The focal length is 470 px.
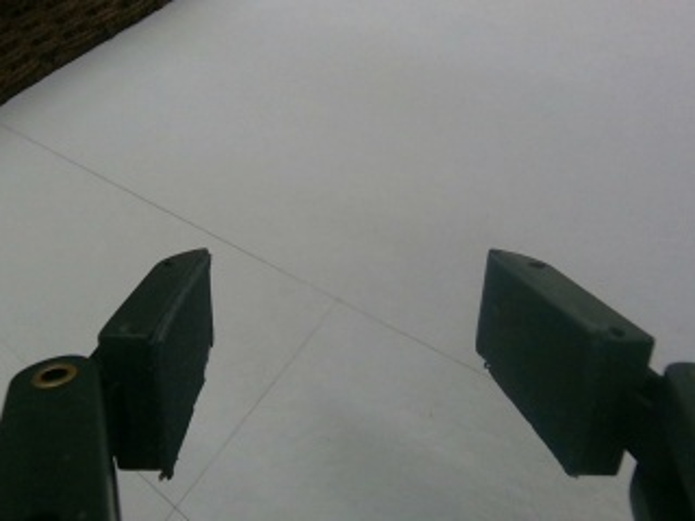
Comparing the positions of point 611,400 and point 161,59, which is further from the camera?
point 161,59

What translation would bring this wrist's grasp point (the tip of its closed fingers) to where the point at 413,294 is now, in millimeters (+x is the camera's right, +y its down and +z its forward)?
(27, 7, 76)

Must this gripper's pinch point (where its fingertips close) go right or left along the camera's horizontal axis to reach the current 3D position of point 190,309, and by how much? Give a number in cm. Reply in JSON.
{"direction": "left", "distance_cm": 2.6}

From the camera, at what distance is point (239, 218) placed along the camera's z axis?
0.728 feet

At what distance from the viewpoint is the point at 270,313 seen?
0.617ft

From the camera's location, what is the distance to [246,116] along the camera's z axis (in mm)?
272

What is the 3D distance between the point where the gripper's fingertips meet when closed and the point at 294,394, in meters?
0.070

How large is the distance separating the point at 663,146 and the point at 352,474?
20.0cm

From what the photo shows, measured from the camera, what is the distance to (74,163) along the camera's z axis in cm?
26.0

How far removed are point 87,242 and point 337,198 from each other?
0.408ft

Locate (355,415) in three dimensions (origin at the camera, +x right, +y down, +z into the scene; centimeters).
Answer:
(0.2, 5.3, 16.1)

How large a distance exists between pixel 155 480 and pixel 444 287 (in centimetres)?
12.5

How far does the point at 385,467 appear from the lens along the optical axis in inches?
5.90

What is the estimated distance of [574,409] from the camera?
0.247ft

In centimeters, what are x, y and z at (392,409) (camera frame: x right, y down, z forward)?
(1.5, 5.0, 16.1)

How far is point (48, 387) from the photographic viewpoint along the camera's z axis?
60mm

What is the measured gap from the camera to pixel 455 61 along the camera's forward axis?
28.5 cm

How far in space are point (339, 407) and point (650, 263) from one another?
0.129 m

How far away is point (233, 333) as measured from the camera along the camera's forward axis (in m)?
0.184

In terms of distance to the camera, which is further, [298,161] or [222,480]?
[298,161]

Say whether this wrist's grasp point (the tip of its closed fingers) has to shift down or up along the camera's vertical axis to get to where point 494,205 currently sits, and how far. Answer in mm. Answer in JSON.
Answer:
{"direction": "up", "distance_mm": 31}

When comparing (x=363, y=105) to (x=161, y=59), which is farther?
(x=161, y=59)

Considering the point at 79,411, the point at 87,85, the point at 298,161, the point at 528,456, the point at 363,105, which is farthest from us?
the point at 87,85

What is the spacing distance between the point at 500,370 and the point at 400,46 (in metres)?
0.258

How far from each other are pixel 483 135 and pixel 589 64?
8.4 centimetres

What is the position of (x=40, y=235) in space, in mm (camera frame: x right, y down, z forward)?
(-157, -13, 227)

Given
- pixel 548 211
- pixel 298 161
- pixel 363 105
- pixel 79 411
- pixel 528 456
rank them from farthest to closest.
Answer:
pixel 363 105, pixel 298 161, pixel 548 211, pixel 528 456, pixel 79 411
